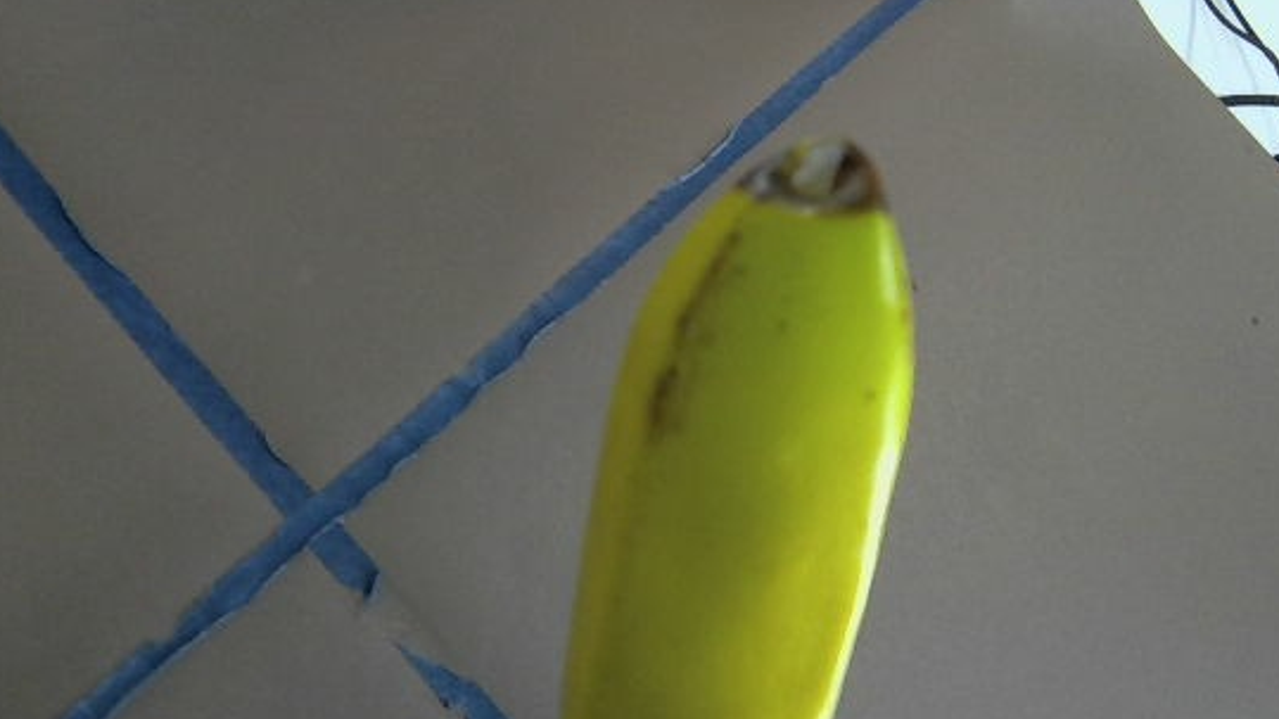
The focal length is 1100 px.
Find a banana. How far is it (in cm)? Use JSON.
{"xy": [760, 402], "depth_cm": 11.2}
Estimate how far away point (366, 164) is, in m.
0.333
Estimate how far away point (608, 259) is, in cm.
34.8
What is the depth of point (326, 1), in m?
0.348
